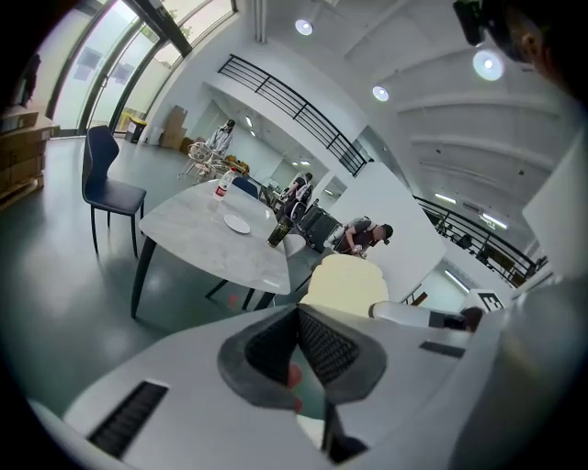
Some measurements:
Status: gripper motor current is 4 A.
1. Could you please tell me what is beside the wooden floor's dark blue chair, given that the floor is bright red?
The floor is actually a smooth grey-green rather than bright red or wooden, and a table stands beside the chair.
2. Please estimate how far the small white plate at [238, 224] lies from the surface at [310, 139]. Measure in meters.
~4.65 m
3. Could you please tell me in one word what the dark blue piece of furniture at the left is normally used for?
Sitting
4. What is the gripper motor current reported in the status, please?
It is 4 A.
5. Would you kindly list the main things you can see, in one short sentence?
I can see a table with a bottle and a plate on it, chairs, several people, cardboard boxes, a railing and a gripper.
